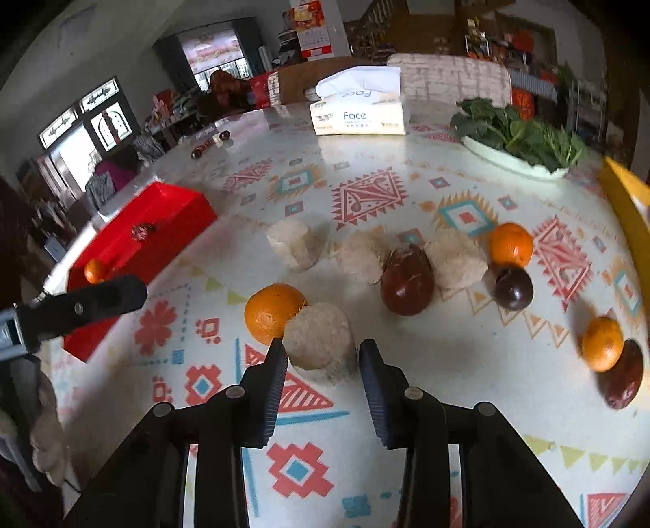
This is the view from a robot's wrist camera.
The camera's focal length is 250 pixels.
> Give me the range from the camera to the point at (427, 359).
11.7 centimeters
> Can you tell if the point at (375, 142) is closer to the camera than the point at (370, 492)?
No
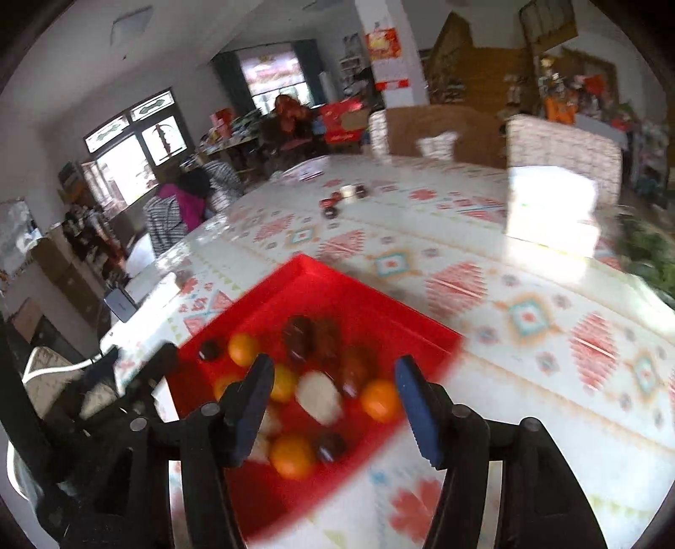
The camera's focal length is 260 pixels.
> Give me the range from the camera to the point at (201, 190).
92.2 centimeters
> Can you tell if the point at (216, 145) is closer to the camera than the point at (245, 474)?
No
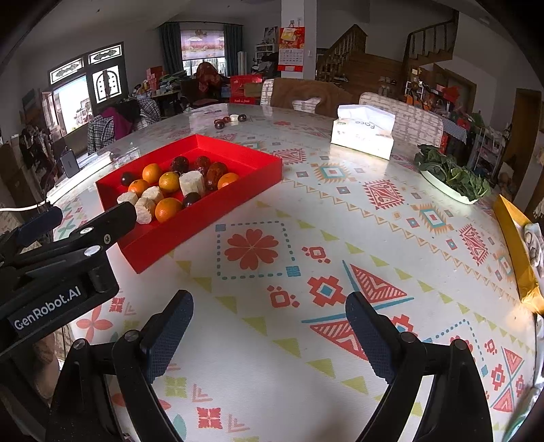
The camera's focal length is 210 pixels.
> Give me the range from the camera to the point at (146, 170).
28.4 centimeters
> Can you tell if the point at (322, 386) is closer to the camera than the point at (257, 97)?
Yes
